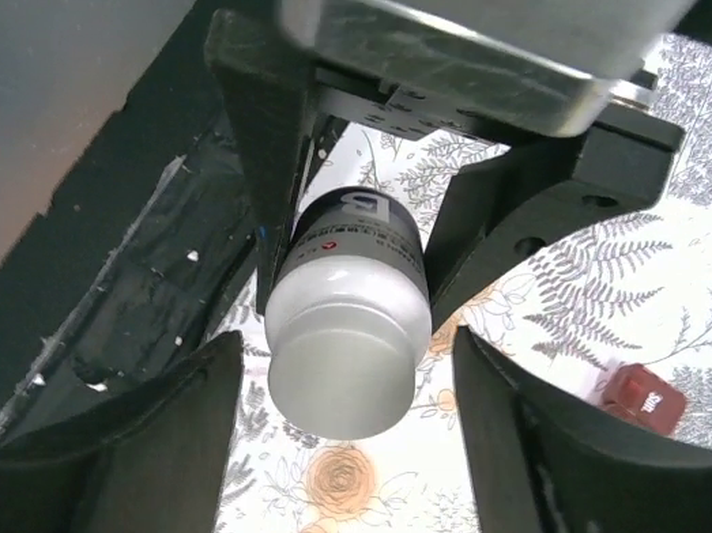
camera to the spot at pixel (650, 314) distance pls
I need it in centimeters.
33.9 cm
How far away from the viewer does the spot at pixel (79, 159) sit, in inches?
13.1 in
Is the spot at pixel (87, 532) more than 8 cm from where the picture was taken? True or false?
False
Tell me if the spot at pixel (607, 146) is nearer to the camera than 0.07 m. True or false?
False
